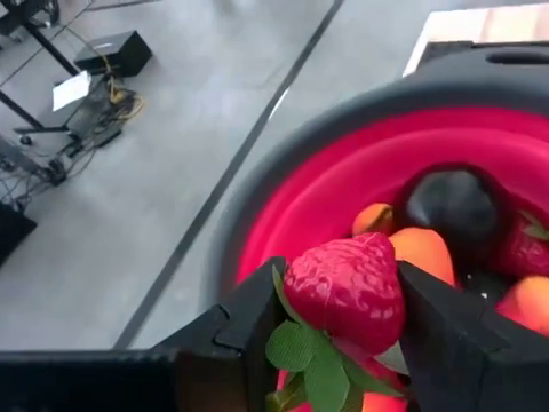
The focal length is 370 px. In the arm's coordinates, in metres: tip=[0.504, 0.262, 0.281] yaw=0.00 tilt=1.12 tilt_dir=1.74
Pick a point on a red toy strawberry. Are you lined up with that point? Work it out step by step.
Red toy strawberry: at (347, 287)
Where the gripper would land if it went straight down: (339, 273)
Offset right in the picture ≈ 0.006 m
Offset up in the picture ≈ -0.016 m
Picture right, in the arm's axes = (cos(yaw), sin(yaw)) = (cos(0.00), sin(0.00)) = (1.000, 0.000)
Picture up, in the arm's axes = (-sin(yaw), cos(yaw)) = (0.000, 1.000)
Move = offset right × picture right + offset up × picture up = 0.006 × (1.000, 0.000) + (-0.016) × (0.000, 1.000) = (0.006, -0.016) m
Target = tip + move = (0.504, 0.262) + (0.006, -0.016) = (0.510, 0.246) m
Distance to move = √(0.006² + (-0.016)²) = 0.017 m
Lined up (within 0.02 m)? 0.017 < 0.02, so yes
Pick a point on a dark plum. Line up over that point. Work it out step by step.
Dark plum: at (456, 206)
Where the gripper would land if it went straight down: (339, 273)
Offset right in the picture ≈ 0.045 m
Offset up in the picture ≈ 0.057 m
Picture right, in the arm's axes = (cos(yaw), sin(yaw)) = (cos(0.00), sin(0.00)) = (1.000, 0.000)
Picture up, in the arm's axes = (-sin(yaw), cos(yaw)) = (0.000, 1.000)
Move = offset right × picture right + offset up × picture up = 0.045 × (1.000, 0.000) + 0.057 × (0.000, 1.000) = (0.045, 0.057) m
Target = tip + move = (0.504, 0.262) + (0.045, 0.057) = (0.549, 0.319) m
Distance to move = √(0.045² + 0.057²) = 0.073 m
Lined up before moving (within 0.02 m)? 0.073 ≥ 0.02, so no
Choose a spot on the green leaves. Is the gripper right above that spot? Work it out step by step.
Green leaves: at (308, 355)
Where the gripper would land if it went straight down: (339, 273)
Offset right in the picture ≈ -0.006 m
Offset up in the picture ≈ -0.027 m
Picture right, in the arm's axes = (cos(yaw), sin(yaw)) = (cos(0.00), sin(0.00)) = (1.000, 0.000)
Picture up, in the arm's axes = (-sin(yaw), cos(yaw)) = (0.000, 1.000)
Move = offset right × picture right + offset up × picture up = -0.006 × (1.000, 0.000) + (-0.027) × (0.000, 1.000) = (-0.006, -0.027) m
Target = tip + move = (0.504, 0.262) + (-0.006, -0.027) = (0.498, 0.235) m
Distance to move = √((-0.006)² + (-0.027)²) = 0.028 m
Lined up (within 0.02 m)? 0.028 ≥ 0.02, so no
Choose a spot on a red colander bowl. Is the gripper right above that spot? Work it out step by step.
Red colander bowl: at (280, 195)
Where the gripper would land if it went straight down: (339, 273)
Offset right in the picture ≈ -0.039 m
Offset up in the picture ≈ 0.082 m
Picture right, in the arm's axes = (cos(yaw), sin(yaw)) = (cos(0.00), sin(0.00)) = (1.000, 0.000)
Picture up, in the arm's axes = (-sin(yaw), cos(yaw)) = (0.000, 1.000)
Move = offset right × picture right + offset up × picture up = -0.039 × (1.000, 0.000) + 0.082 × (0.000, 1.000) = (-0.039, 0.082) m
Target = tip + move = (0.504, 0.262) + (-0.039, 0.082) = (0.465, 0.344) m
Distance to move = √((-0.039)² + 0.082²) = 0.091 m
Lined up (within 0.02 m)? 0.091 ≥ 0.02, so no
